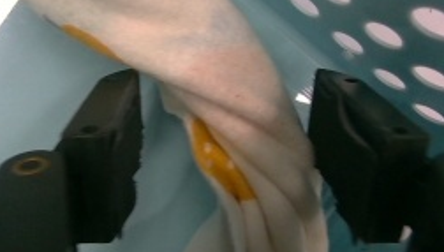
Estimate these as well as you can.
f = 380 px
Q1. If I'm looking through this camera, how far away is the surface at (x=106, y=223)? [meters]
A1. 0.075 m

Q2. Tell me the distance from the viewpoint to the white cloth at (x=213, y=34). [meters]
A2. 0.080 m

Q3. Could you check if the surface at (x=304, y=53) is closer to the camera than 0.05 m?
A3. no

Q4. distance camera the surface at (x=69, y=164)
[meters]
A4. 0.071 m

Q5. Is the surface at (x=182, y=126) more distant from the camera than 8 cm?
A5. yes

